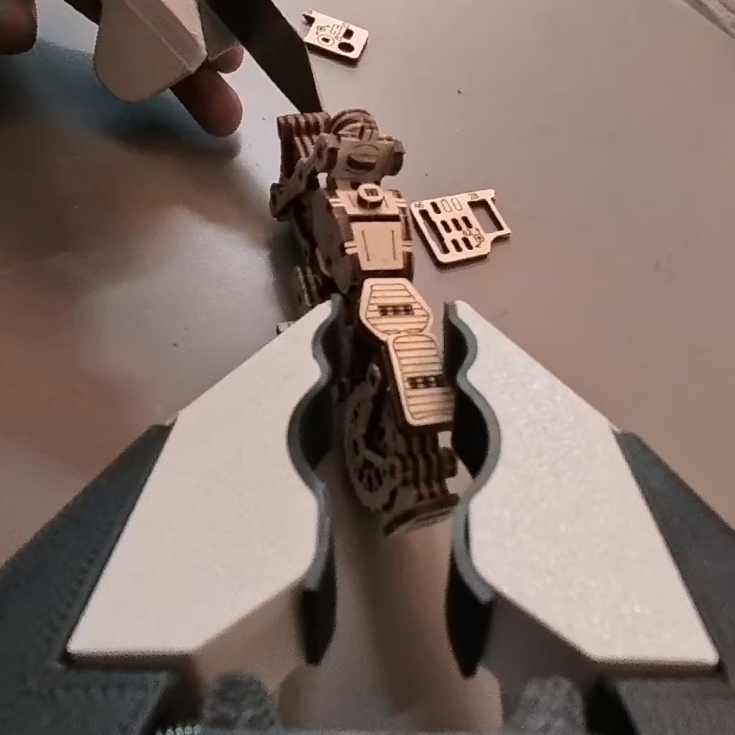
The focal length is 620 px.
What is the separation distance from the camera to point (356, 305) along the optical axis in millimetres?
149

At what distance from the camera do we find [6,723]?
0.196ft

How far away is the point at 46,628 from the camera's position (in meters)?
0.068

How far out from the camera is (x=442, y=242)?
0.221 meters

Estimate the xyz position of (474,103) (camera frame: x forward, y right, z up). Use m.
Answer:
(0.266, 0.048, 0.116)

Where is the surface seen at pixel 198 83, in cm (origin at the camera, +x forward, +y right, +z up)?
(21.0, -5.6, 9.7)

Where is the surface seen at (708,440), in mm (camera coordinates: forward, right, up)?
(203, 117, -24)

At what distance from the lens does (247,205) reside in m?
0.216

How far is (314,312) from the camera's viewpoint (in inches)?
4.91

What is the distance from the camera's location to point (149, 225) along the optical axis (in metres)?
0.204

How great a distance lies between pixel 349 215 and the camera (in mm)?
154

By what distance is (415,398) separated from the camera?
132mm
